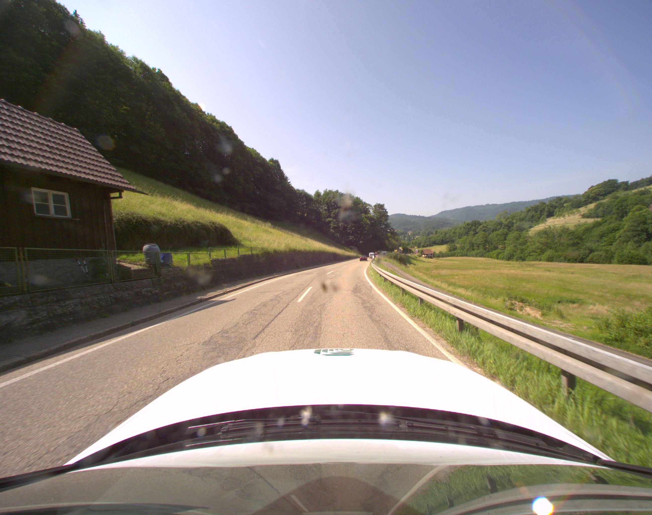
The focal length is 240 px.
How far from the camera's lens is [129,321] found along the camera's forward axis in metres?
6.02

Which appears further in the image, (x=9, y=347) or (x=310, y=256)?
(x=310, y=256)

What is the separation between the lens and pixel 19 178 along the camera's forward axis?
6.44m

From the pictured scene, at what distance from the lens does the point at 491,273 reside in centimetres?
7069

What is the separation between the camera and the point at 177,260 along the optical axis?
10.1m

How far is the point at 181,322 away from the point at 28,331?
254 centimetres

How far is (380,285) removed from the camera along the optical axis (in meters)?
11.6

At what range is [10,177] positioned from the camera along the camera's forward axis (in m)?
6.32

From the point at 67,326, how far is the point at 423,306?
829 centimetres

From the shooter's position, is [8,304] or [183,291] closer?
[8,304]

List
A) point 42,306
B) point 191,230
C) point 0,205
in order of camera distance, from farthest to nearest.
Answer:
point 191,230 > point 0,205 > point 42,306

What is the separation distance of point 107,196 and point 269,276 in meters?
11.7

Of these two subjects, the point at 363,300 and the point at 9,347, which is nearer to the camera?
the point at 9,347

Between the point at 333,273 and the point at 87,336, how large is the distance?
53.6ft

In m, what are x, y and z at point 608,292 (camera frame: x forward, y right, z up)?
(39.61, 45.17, -5.90)

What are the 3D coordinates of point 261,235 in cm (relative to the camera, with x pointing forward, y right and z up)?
(2763, -782, 224)

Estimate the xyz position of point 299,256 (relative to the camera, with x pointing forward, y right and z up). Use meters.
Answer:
(32.01, -4.02, -0.11)

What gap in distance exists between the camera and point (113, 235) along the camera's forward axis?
8.86 m

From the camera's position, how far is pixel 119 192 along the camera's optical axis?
8.50 metres

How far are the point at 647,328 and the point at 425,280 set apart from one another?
2206cm

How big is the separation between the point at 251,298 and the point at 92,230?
5645mm

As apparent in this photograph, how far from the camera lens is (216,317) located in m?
6.50

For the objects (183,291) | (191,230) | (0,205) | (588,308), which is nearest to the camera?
(0,205)
